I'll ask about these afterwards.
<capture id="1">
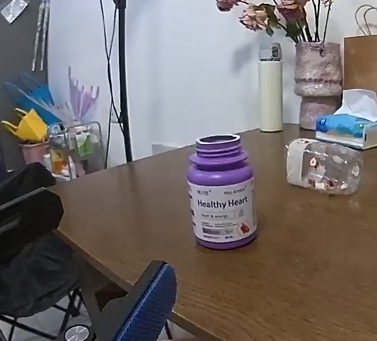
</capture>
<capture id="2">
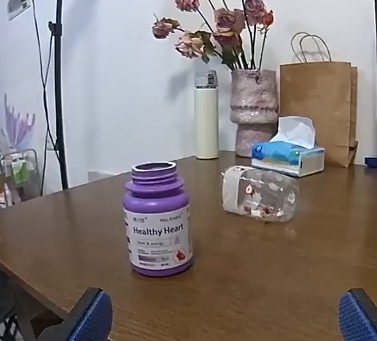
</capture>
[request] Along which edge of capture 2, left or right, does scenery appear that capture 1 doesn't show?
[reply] right
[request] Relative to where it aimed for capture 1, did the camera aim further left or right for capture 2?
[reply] right
